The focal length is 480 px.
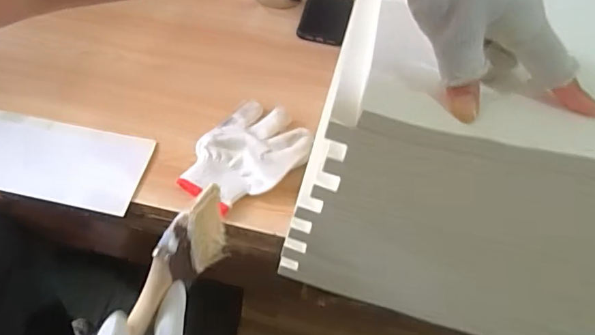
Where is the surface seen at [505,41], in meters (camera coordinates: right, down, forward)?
(0.119, -0.073, 0.288)

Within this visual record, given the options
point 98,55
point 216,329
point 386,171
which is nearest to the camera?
point 386,171

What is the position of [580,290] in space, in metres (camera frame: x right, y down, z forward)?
(0.203, 0.089, 0.370)

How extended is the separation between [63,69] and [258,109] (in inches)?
10.59

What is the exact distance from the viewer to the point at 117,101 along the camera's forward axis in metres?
0.58

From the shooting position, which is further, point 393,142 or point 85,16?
point 85,16

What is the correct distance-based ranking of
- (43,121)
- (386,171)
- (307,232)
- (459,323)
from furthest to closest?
(43,121) > (459,323) > (307,232) > (386,171)

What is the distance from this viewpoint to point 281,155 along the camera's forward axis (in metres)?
0.50

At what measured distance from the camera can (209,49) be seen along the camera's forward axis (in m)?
0.68

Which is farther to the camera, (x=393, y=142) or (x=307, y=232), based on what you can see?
(x=307, y=232)

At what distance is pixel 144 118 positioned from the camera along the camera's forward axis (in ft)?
1.88

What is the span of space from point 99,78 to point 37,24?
0.522ft

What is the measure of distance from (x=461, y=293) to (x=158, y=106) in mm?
402

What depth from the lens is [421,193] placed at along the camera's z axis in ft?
1.11

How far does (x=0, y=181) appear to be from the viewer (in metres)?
0.47

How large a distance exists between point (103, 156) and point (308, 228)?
10.30 inches

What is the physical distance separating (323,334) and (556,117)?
2.316 ft

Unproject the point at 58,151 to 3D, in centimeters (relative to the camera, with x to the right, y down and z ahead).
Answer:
(-26.7, -1.8, 50.7)

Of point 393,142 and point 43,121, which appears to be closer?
point 393,142

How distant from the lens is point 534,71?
0.30m

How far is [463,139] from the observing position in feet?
0.96

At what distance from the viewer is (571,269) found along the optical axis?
0.36 m

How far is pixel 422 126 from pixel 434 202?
7.3cm
